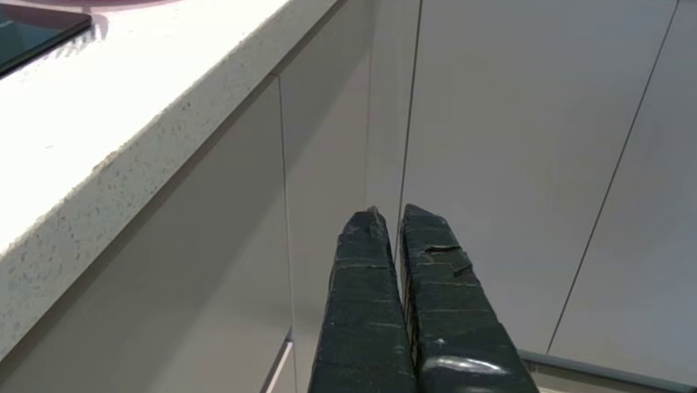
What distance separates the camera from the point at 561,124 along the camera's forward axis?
85.0 cm

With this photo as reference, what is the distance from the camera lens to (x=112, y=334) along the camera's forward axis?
28.3 cm

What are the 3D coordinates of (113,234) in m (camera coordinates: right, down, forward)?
(-0.101, 0.016, 0.246)

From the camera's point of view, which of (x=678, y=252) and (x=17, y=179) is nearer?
(x=17, y=179)

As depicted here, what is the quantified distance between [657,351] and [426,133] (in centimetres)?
58.3

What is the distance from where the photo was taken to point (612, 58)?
78.5cm

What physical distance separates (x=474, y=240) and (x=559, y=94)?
284mm

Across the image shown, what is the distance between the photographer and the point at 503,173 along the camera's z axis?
91.6cm

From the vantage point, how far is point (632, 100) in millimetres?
806

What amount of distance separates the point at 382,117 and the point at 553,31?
0.265 meters

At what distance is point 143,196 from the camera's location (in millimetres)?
266

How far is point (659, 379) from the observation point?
107.2cm

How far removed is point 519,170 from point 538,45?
0.193m

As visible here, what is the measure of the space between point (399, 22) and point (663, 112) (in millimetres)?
377

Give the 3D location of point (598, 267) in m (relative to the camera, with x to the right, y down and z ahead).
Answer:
(0.410, 0.118, 0.963)

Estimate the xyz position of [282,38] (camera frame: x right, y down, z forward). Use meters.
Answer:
(-0.047, -0.110, 0.420)

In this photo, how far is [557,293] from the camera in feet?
3.329

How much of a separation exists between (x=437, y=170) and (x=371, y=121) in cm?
13.1

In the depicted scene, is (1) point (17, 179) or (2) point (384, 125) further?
(2) point (384, 125)

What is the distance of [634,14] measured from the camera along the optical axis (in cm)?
75.1
